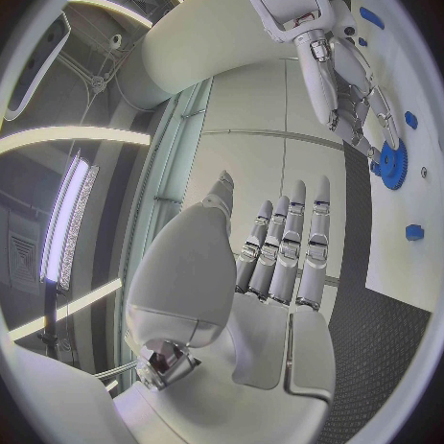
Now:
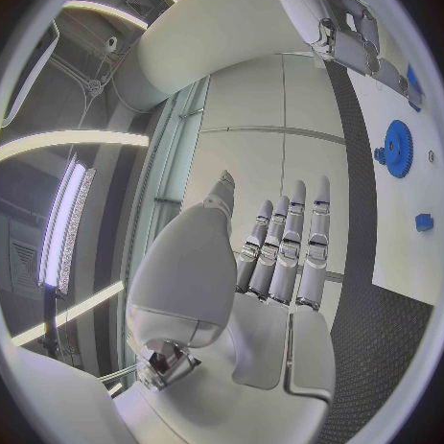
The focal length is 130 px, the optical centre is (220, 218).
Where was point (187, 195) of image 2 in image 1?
[187, 194]
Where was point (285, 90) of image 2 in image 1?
[286, 95]
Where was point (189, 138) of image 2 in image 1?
[190, 138]
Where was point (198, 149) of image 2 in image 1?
[199, 149]
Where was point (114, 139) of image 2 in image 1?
[116, 136]
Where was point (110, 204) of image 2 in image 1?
[110, 201]
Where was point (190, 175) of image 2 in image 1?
[191, 176]
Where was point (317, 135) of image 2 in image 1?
[317, 141]
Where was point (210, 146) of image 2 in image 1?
[211, 147]
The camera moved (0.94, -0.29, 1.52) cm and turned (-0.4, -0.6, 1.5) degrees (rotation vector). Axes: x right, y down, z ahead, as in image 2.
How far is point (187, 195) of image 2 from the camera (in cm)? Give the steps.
In image 1: (187, 194)
Lens distortion: too large to triangulate
Depth: about 121.8 cm
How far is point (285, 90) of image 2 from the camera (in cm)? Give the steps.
In image 1: (286, 95)
Lens distortion: too large to triangulate
Depth: about 85.7 cm
